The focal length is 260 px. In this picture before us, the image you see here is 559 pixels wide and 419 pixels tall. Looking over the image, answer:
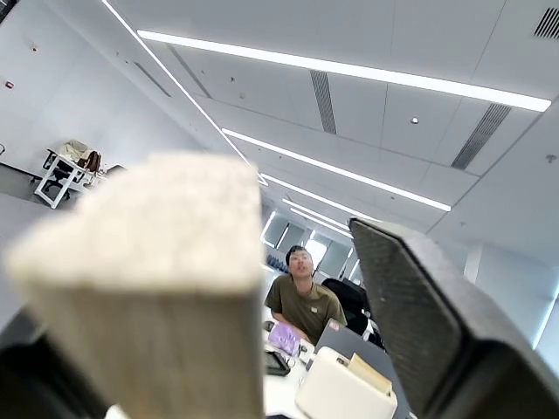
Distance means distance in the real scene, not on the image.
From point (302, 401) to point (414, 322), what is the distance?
877mm

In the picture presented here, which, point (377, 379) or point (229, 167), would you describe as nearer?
point (229, 167)

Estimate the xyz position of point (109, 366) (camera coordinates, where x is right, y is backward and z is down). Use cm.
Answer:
(-3.2, -5.0, 2.7)

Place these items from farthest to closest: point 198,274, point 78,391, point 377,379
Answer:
1. point 377,379
2. point 78,391
3. point 198,274

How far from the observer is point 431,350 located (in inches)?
2.50

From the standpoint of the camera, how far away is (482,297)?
61 mm

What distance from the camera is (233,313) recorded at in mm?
40

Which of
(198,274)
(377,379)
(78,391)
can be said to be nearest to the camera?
(198,274)

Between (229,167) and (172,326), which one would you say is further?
(229,167)

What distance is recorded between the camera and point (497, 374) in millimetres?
52

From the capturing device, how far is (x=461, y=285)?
0.062 meters

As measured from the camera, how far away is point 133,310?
0.138 feet

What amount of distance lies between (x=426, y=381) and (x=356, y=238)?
44 mm

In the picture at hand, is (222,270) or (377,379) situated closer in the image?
(222,270)

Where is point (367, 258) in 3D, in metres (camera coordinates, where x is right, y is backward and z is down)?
(0.029, -0.086, 0.012)

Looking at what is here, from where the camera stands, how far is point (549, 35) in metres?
1.396

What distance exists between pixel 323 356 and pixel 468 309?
2.791 feet

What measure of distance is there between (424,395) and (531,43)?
226.9cm

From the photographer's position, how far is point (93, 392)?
0.064 meters

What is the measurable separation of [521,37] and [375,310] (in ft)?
7.332

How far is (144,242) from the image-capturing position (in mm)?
44

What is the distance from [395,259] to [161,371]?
6.1cm

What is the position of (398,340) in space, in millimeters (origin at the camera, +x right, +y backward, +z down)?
(34, -74, 34)
